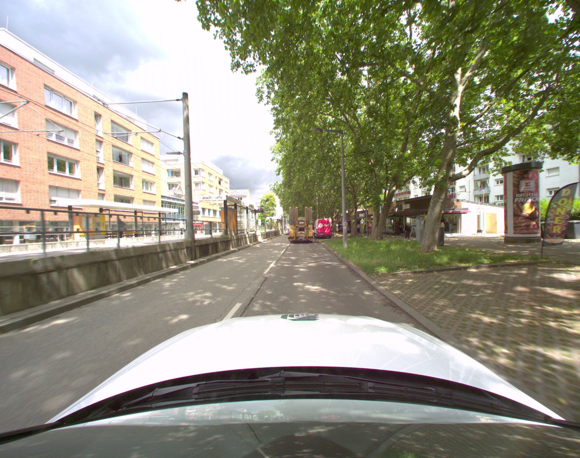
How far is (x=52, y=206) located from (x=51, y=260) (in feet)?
72.7

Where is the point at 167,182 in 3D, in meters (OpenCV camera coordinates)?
(-25.90, -9.81, 49.62)

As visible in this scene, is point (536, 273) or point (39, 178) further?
point (39, 178)

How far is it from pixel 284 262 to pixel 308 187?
23.5 metres

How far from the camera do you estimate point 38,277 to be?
4.32m

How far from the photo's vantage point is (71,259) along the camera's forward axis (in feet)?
16.1

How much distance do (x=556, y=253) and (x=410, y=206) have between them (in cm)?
1802

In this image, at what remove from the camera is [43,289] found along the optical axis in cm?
441

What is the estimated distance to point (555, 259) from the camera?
21.8 feet

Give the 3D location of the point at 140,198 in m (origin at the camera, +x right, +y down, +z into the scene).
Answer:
(-19.47, -3.98, 30.56)

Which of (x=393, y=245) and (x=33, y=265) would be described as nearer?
(x=33, y=265)

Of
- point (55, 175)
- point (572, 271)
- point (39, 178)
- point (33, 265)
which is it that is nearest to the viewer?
point (33, 265)

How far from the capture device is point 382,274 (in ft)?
22.5

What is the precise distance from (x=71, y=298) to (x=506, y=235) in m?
18.3

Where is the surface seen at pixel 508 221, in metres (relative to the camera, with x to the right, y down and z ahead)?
(12.14, -0.44, 12.40)

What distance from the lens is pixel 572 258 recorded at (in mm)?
6766

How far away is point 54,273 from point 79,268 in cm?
48

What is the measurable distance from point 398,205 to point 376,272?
23.4 metres

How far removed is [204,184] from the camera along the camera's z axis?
166ft

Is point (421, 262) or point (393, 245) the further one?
point (393, 245)

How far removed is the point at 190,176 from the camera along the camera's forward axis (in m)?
10.2

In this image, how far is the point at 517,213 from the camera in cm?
1200

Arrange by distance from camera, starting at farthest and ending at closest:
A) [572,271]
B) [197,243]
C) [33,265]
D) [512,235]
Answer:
[512,235], [197,243], [572,271], [33,265]
